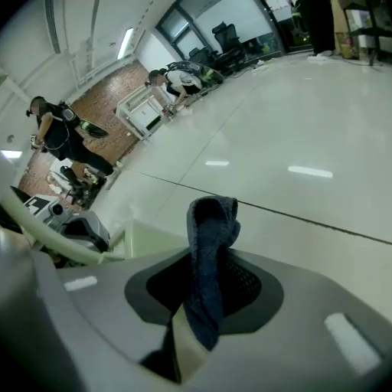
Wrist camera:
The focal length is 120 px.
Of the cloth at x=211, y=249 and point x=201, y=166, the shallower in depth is the cloth at x=211, y=249.
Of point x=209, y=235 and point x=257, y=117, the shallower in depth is point x=209, y=235.
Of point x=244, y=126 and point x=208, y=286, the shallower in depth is point x=208, y=286.
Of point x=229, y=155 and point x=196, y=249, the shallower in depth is point x=196, y=249.
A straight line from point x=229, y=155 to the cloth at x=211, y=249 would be 229 mm long.
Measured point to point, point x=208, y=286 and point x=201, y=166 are 271 mm apart.
